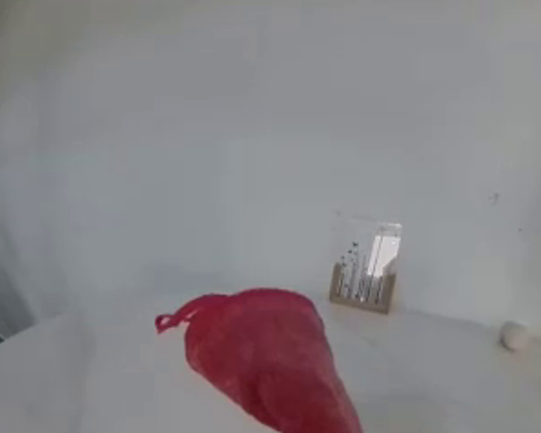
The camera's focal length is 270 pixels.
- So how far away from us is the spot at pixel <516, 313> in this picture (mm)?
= 317
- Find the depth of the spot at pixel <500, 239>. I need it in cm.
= 33.7
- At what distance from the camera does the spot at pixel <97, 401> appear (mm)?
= 207
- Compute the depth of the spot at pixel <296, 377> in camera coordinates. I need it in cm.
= 8.3
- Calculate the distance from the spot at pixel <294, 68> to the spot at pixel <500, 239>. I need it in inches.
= 16.9
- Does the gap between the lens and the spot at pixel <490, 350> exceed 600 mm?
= No.
